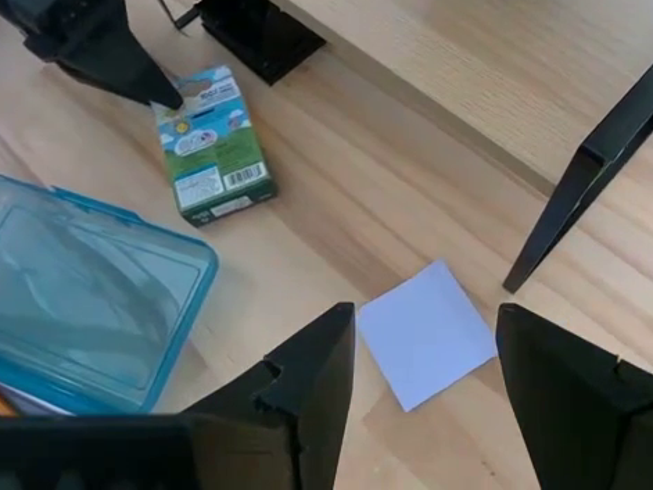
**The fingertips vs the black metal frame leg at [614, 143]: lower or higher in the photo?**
lower

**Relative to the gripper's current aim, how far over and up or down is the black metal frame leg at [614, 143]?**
right 7.4 cm; up 3.2 cm

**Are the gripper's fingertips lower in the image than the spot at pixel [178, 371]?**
no

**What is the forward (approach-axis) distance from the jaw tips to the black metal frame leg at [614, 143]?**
7.3 cm

